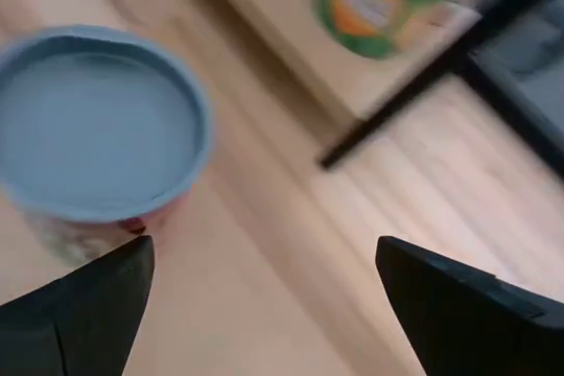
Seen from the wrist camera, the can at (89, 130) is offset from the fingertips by 53 mm to the left.
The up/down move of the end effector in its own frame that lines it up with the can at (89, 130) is 38 mm up.
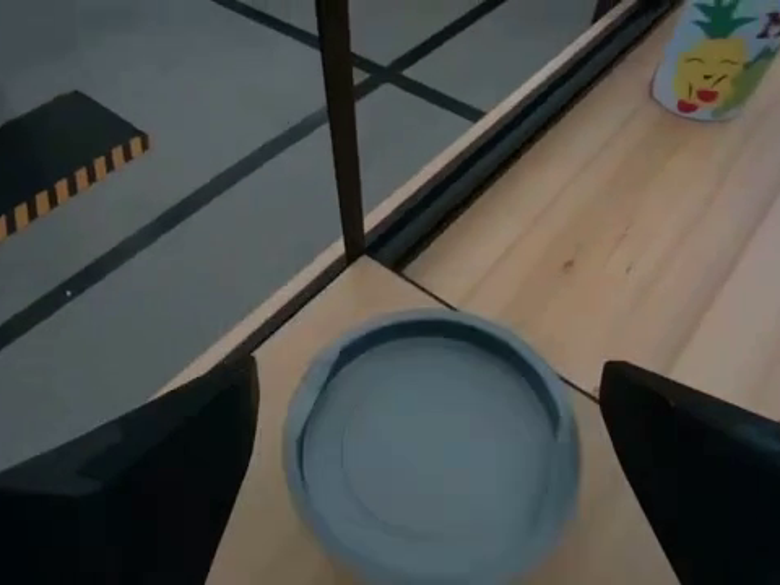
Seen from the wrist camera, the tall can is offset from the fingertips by 187 mm to the right.
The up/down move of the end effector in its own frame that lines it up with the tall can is 91 mm up.
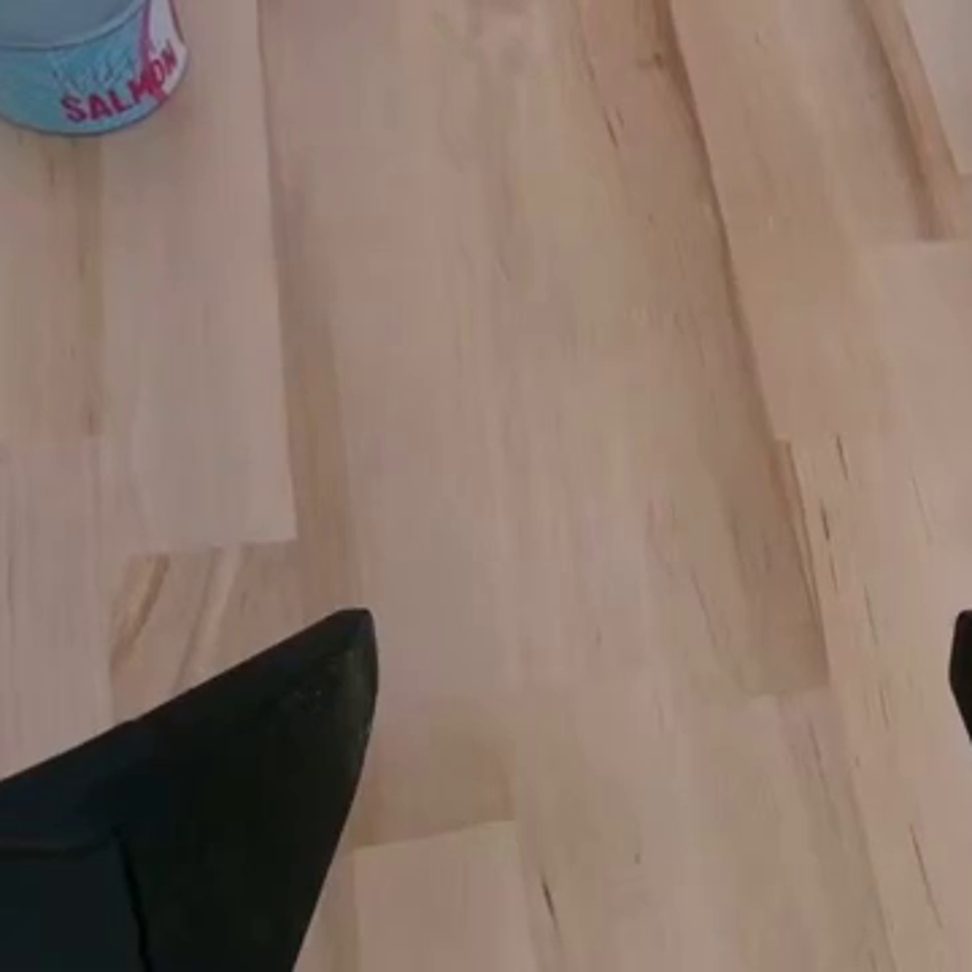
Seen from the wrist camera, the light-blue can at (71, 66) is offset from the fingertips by 151 mm to the left.
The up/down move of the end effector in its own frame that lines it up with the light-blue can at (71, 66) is 81 mm up.
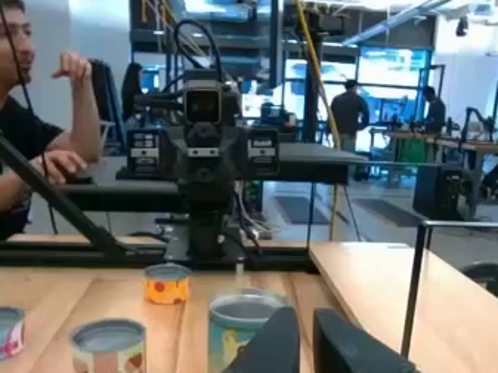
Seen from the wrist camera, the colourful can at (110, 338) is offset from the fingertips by 147 mm to the left.
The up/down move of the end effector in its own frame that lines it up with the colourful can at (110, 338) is 167 mm down.
